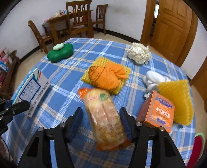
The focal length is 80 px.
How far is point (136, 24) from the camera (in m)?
1.10
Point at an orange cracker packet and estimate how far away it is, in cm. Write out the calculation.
Location: (103, 116)
Endpoints: (90, 122), (118, 112)
Size in the image = √((118 − 90)² + (122 − 112)²) = 30 px
True size ≈ 3.9 cm
Distance from the camera = focal length × true size ÷ size in the image = 80 × 3.9 ÷ 30 = 10.4 cm
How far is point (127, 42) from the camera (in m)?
1.49
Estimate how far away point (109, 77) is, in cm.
11.6
